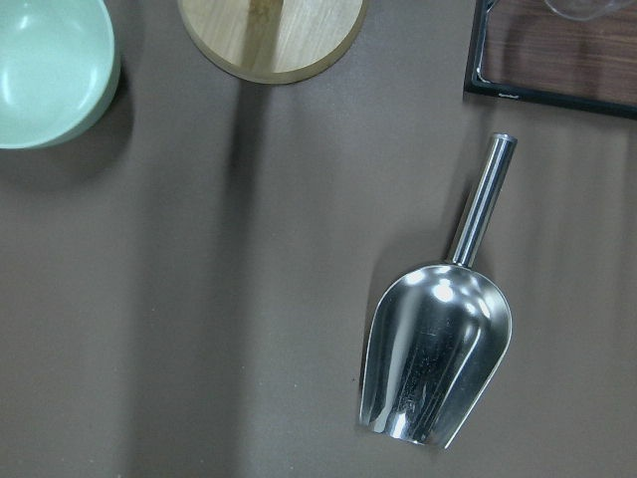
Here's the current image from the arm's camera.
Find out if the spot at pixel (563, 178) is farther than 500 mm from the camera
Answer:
no
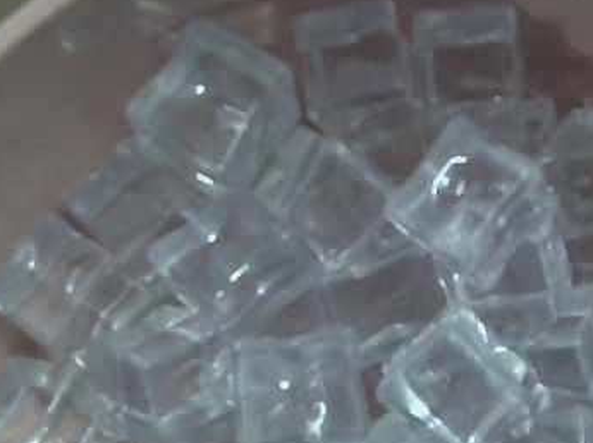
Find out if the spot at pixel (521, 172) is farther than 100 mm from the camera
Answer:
yes
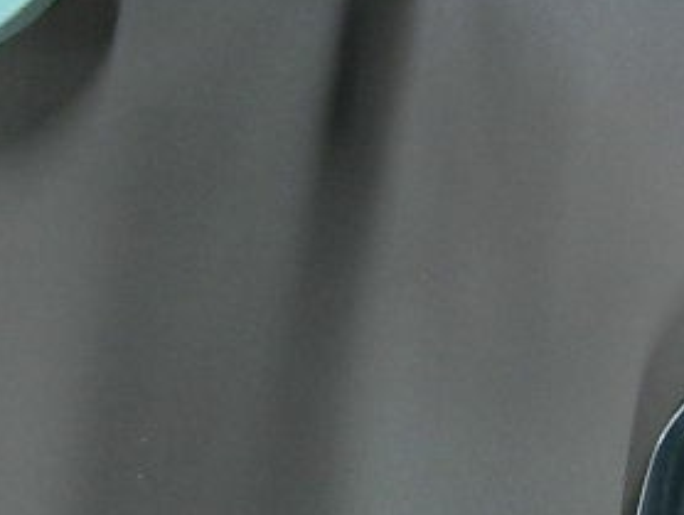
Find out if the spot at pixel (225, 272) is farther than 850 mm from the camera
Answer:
no
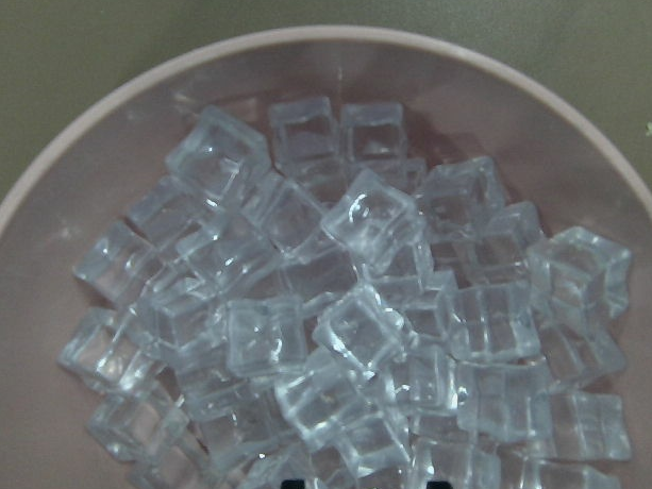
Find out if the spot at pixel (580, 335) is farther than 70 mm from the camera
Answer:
yes
